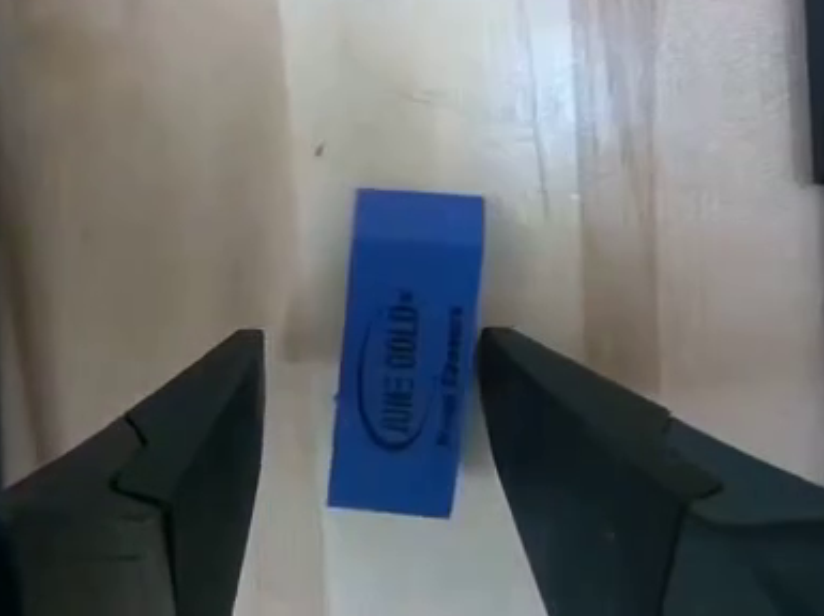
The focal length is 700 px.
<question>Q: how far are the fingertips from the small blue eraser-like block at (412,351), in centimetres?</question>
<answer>roughly 0.9 cm</answer>
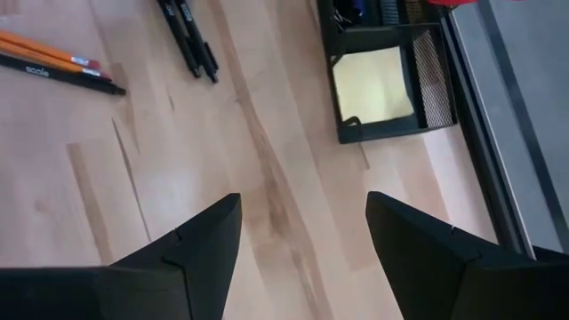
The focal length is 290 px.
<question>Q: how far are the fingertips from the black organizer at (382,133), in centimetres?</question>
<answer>roughly 22.3 cm</answer>
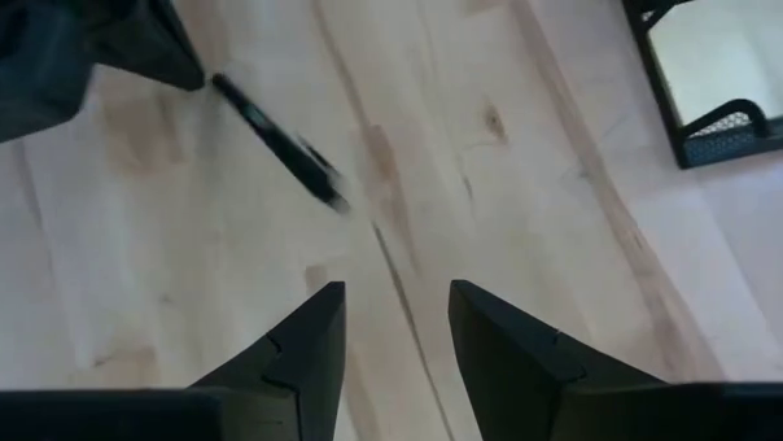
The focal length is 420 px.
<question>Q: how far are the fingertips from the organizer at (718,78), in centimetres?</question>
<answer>roughly 25.1 cm</answer>
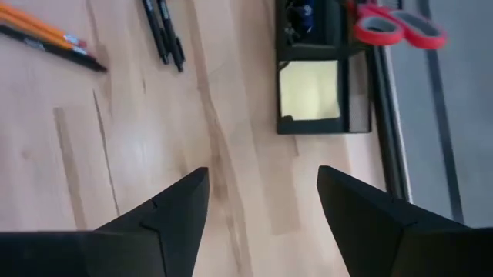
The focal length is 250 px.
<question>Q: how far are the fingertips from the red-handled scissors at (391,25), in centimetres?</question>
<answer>roughly 20.0 cm</answer>
